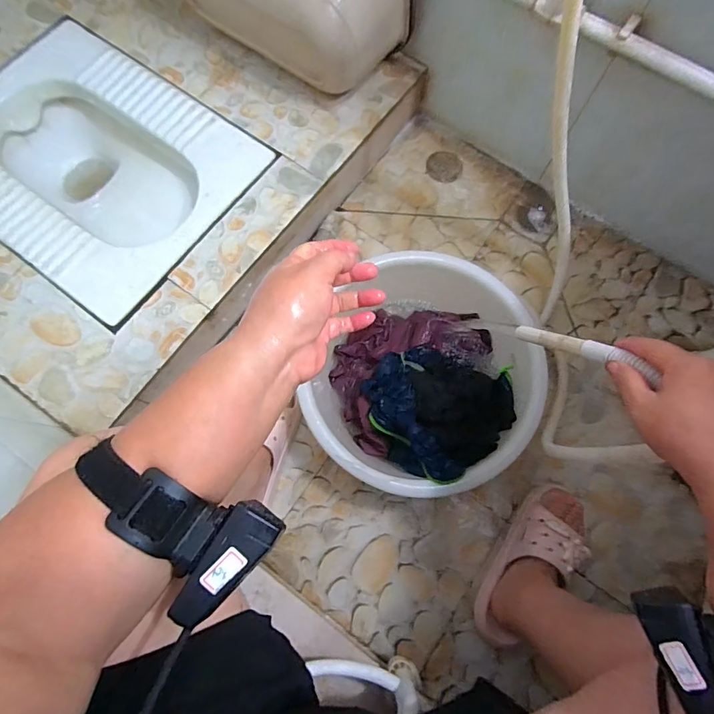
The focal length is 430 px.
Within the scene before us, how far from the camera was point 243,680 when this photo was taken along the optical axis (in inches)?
12.56

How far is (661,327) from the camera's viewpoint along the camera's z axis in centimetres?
79.7

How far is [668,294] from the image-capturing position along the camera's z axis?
2.678 feet

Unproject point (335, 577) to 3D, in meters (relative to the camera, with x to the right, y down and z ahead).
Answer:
(-0.033, 0.347, 0.669)

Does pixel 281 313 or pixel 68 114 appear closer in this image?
pixel 281 313

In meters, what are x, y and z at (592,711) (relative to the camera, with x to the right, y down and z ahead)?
(0.178, 0.268, 0.322)

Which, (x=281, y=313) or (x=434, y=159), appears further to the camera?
(x=434, y=159)

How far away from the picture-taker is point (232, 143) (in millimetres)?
754

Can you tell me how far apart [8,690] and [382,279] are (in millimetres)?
677

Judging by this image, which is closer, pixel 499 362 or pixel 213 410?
pixel 213 410

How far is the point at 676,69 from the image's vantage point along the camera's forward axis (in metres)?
0.56

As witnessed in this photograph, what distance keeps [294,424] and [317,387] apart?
0.08 meters

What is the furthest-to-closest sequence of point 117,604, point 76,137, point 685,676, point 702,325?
point 76,137 → point 702,325 → point 685,676 → point 117,604

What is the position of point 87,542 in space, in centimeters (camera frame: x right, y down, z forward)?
(-13.4, 9.2, 21.1)

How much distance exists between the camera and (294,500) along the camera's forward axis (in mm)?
696

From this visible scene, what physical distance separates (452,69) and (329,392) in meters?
0.65

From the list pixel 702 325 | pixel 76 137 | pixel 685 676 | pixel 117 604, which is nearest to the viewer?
pixel 117 604

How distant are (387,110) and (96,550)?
822 mm

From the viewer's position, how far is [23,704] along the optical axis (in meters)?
0.19

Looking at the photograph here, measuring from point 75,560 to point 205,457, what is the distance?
7.5 centimetres

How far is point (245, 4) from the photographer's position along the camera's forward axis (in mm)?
684

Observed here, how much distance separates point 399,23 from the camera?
0.70m

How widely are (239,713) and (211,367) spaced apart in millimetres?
259
